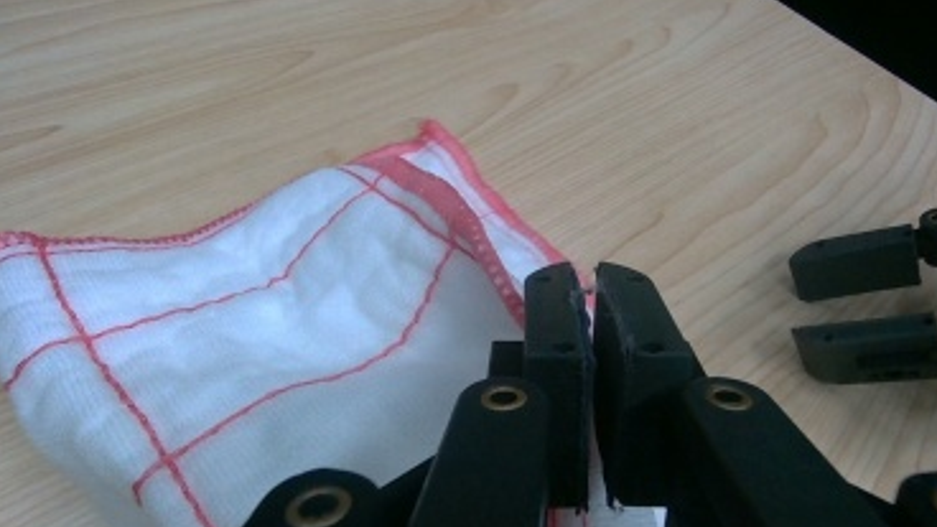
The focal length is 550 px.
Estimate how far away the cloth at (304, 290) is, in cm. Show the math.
Actual size ≈ 15.0 cm
Edge pixels: (41, 447), (485, 183)
Size in pixels = sqrt((485 - 41)^2 + (447 - 183)^2) = 517 px
Depth = focal length * actual size / size in pixels = 550 * 15.0 / 517 = 16.0 cm
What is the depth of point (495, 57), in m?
0.268
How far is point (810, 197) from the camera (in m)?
0.251
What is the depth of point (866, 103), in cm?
30.9
